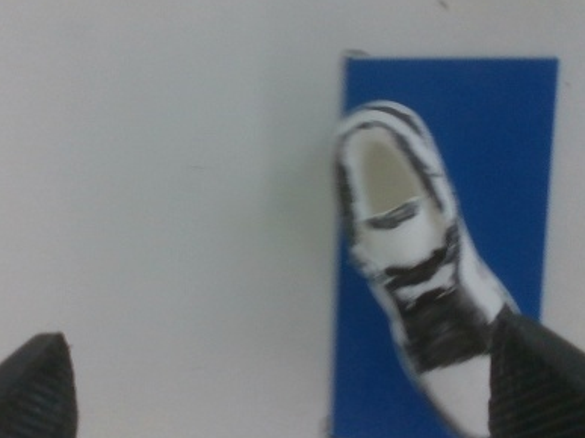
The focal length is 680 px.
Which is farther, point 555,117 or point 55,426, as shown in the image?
point 555,117

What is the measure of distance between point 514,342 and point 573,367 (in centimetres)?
1.3

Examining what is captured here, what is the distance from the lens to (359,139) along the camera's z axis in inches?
13.08

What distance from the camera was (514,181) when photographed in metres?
0.334

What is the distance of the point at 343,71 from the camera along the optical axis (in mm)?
363

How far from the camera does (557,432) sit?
99mm

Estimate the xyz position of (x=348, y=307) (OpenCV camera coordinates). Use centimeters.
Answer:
(2.9, 4.6, 35.5)

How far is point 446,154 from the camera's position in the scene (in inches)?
13.59

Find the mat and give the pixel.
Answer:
(507, 147)

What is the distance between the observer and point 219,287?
0.388 m

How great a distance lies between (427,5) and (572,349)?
0.278 meters

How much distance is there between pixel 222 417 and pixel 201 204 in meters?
0.120

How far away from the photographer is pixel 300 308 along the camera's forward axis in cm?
37.3

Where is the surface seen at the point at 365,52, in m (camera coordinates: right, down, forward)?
(0.038, -0.088, 0.362)

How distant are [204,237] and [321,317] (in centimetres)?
8.1

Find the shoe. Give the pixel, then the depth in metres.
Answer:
(416, 257), 0.290 metres

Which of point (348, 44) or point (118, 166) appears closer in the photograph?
point (348, 44)

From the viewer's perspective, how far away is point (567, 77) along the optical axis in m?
0.331

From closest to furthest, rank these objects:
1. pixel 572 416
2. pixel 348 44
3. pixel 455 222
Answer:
pixel 572 416
pixel 455 222
pixel 348 44
